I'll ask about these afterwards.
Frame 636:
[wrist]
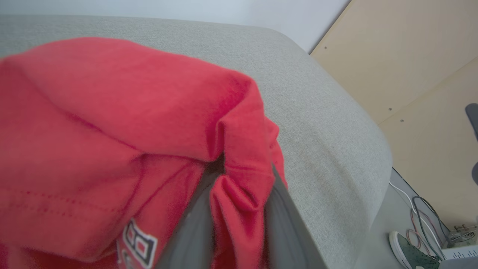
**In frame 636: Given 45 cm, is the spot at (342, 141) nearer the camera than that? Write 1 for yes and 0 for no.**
1

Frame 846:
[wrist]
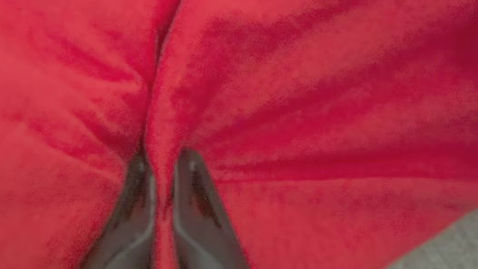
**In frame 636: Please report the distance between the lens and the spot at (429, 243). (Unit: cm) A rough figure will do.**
About 85 cm

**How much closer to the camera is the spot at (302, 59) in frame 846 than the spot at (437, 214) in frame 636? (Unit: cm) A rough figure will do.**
90 cm

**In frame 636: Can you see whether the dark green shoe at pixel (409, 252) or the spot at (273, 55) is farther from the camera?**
The dark green shoe at pixel (409, 252)

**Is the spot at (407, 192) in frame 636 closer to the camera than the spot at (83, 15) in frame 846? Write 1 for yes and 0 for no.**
0

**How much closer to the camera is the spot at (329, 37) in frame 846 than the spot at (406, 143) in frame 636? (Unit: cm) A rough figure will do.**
82 cm

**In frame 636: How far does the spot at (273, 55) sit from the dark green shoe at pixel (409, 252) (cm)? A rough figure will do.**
About 96 cm

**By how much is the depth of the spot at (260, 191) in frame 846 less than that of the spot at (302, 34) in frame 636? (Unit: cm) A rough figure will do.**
75 cm

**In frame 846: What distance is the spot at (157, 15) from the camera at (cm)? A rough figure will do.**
About 10 cm

